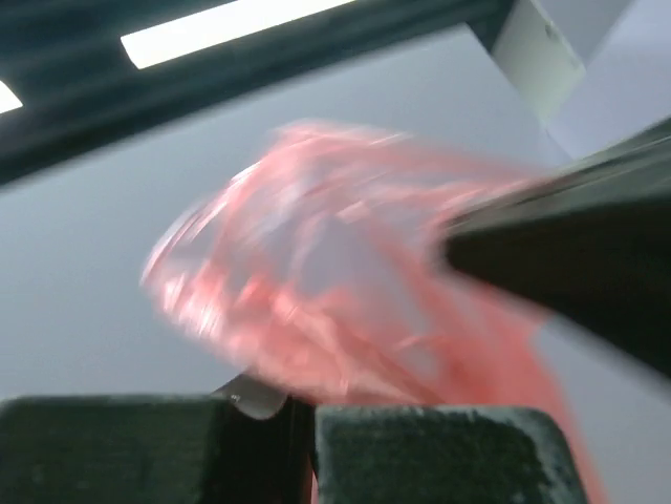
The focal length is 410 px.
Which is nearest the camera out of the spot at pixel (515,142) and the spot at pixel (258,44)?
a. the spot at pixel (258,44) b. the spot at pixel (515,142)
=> b.
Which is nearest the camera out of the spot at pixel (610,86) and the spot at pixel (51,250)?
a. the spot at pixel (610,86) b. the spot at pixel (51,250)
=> b.
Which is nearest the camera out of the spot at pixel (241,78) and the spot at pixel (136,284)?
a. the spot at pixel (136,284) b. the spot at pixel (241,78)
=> a.
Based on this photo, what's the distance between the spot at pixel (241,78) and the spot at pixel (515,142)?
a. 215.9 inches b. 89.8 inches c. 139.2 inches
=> b.
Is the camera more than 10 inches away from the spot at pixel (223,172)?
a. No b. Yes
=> b.
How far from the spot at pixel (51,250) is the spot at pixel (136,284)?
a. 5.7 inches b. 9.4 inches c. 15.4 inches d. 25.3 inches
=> a.
